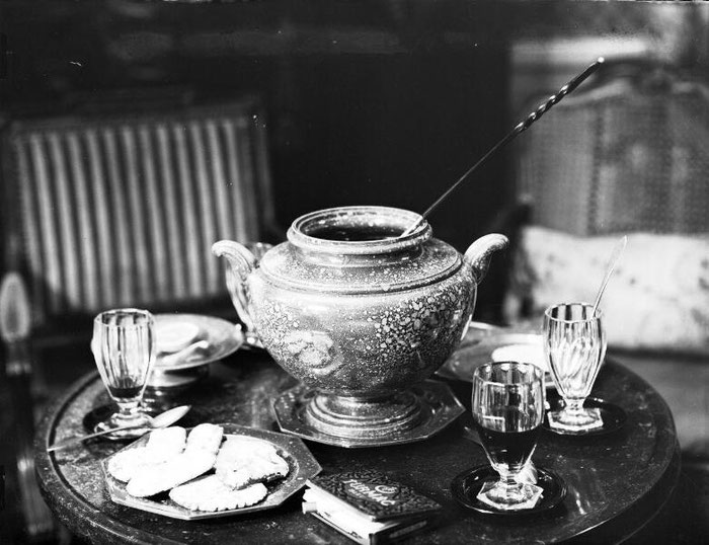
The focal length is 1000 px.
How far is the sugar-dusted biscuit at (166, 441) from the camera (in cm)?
108.4
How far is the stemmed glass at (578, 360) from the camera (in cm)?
115.9
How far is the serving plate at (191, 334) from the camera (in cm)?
138.7
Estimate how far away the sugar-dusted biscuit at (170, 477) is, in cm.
101.3
